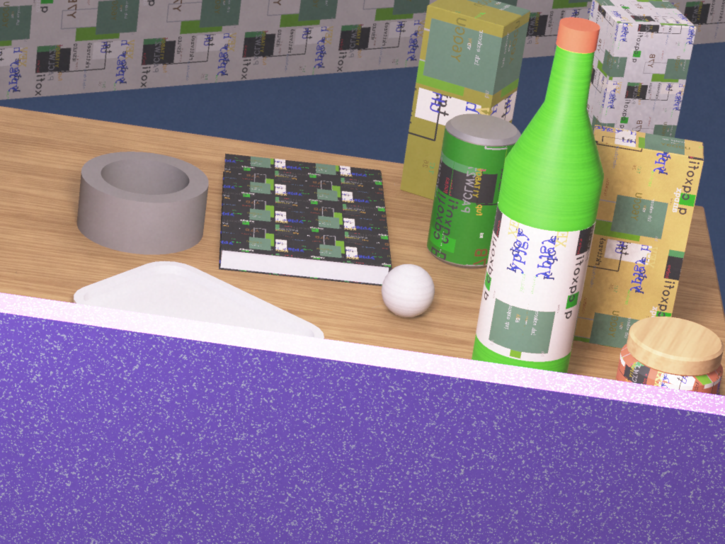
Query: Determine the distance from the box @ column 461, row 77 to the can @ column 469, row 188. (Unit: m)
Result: 0.15
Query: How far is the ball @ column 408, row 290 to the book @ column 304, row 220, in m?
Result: 0.17
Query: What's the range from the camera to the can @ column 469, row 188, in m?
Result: 2.02
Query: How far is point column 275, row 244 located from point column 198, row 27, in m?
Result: 3.04
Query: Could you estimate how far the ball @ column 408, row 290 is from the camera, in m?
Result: 1.93
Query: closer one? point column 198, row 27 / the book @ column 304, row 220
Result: book @ column 304, row 220
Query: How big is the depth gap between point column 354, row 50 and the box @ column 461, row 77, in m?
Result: 3.10
